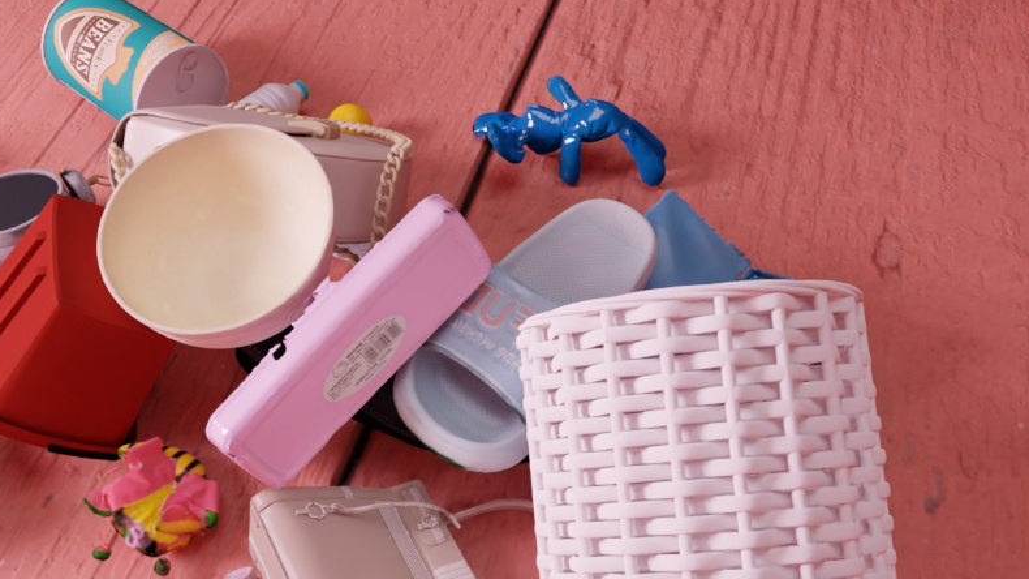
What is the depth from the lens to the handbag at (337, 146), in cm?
90.9
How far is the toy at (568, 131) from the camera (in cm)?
101.6
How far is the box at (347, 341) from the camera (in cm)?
75.3
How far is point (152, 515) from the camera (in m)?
0.752
